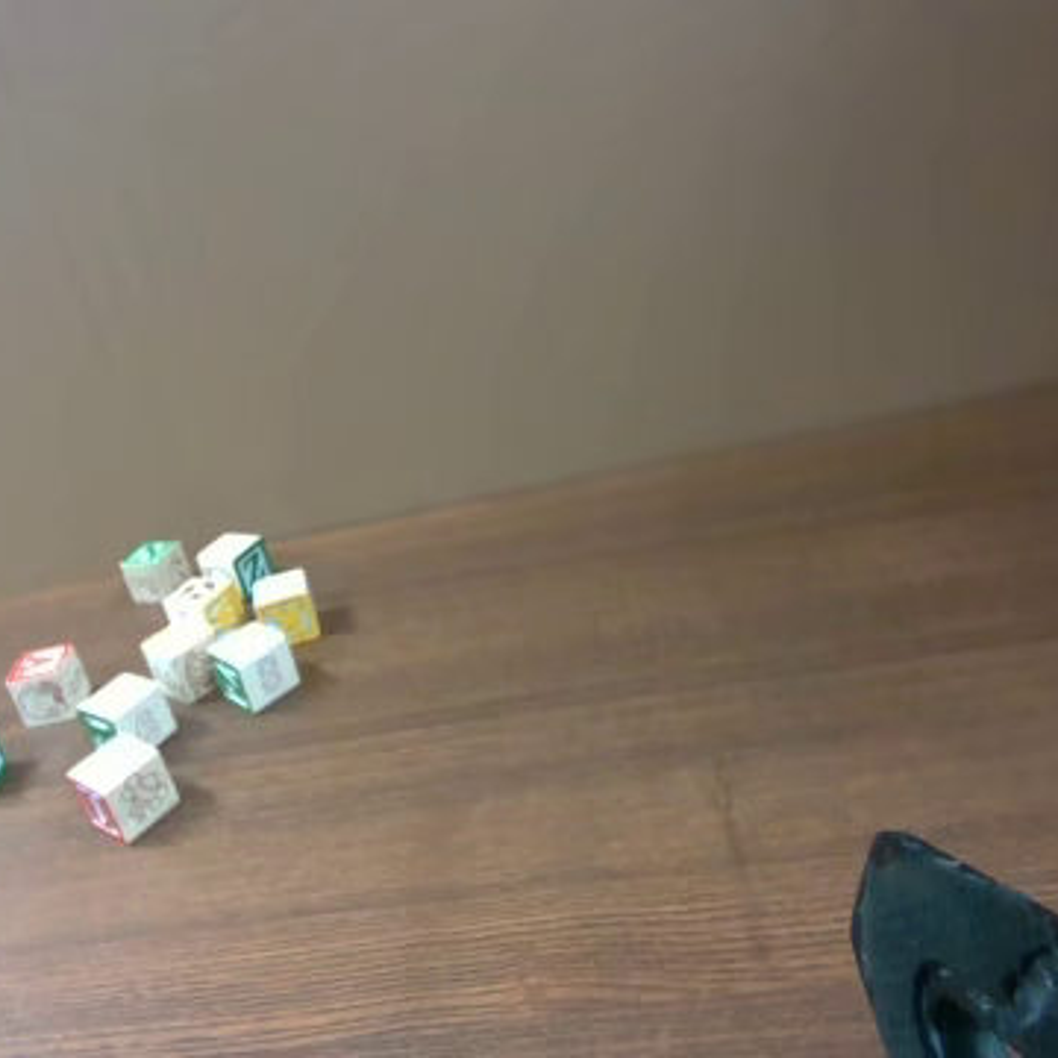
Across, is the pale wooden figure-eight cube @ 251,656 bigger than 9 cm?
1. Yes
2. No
2.
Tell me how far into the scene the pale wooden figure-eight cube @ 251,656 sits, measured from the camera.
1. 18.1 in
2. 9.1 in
1.
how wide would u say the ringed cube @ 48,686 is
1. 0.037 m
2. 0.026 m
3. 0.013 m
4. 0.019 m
1.
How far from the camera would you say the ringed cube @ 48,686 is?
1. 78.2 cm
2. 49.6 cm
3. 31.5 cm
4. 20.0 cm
2.
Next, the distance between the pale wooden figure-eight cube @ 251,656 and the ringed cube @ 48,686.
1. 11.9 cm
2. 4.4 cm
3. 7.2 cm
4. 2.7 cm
1.
